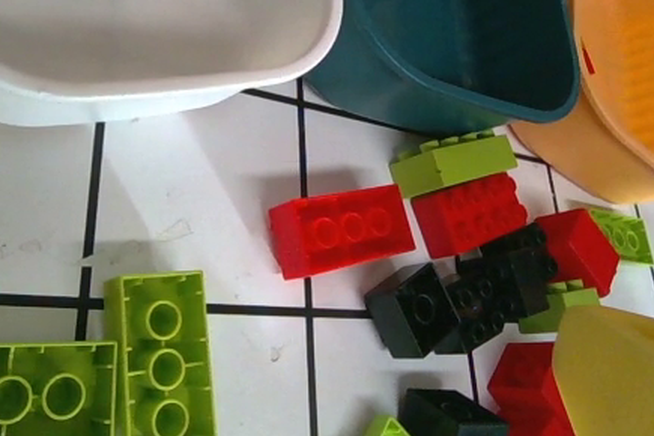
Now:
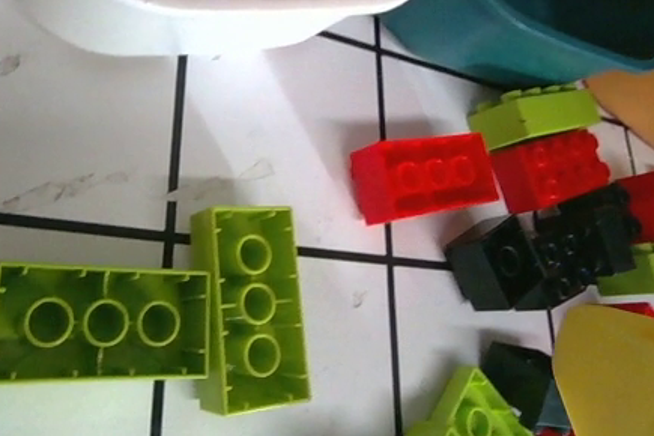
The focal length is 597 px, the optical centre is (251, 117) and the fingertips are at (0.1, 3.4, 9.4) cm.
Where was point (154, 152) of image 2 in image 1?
[69, 218]
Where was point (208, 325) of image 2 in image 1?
[114, 395]
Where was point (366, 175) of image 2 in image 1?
[283, 231]
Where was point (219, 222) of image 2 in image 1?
[128, 290]
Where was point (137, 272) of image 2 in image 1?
[42, 347]
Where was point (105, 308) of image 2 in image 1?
[9, 385]
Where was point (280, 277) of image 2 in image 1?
[190, 341]
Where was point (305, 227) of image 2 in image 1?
[223, 285]
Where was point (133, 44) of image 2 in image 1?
[46, 118]
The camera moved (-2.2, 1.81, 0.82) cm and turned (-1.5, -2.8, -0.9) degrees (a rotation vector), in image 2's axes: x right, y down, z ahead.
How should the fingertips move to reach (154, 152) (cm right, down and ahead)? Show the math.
In image 1: (69, 218)
Lens distortion: small
Corrected for the turn = (69, 218) rotated by (1.5, 2.8, 0.9) degrees = (100, 198)
Shift in x = 100 - 154 = -54 px
Pixels from centre = 100 - 251 = -151 px
Depth = (focal length * move right - pixels from centre * move ahead) / shift = (597 * (-2.2) - (-151) * 0.82) / (-54) = (-1313.4 - (-123.82)) / (-54) = -1189.58 / (-54) = 22.0 cm
Right of the camera = (x - centre x) * depth / focal length = (154 - 251) * 22.0 / 597 = -3.6 cm
Down from the camera = (y - centre y) * depth / focal length = (152 - 117) * 22.0 / 597 = 1.3 cm
From the fingertips = (right, down, depth) - fingertips = (-3.6, 1.3, 22.0) - (0.1, 3.4, 9.4) = (-3.7, -2.1, 12.6) cm
Between the fingers? no
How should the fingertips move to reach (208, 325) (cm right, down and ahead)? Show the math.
In image 1: (114, 395)
Lens distortion: small
Corrected for the turn = (114, 395) rotated by (1.5, 2.8, 0.9) degrees = (142, 372)
Shift in x = 142 - 208 = -66 px
Pixels from centre = 142 - 251 = -109 px
Depth = (focal length * move right - pixels from centre * move ahead) / shift = (597 * (-2.2) - (-109) * 0.82) / (-66) = (-1313.4 - (-89.38)) / (-66) = -1224.02 / (-66) = 18.5 cm
Right of the camera = (x - centre x) * depth / focal length = (208 - 251) * 18.5 / 597 = -1.3 cm
Down from the camera = (y - centre y) * depth / focal length = (325 - 117) * 18.5 / 597 = 6.4 cm
From the fingertips = (right, down, depth) - fingertips = (-1.3, 6.4, 18.5) - (0.1, 3.4, 9.4) = (-1.4, 3.0, 9.1) cm
Between the fingers? no
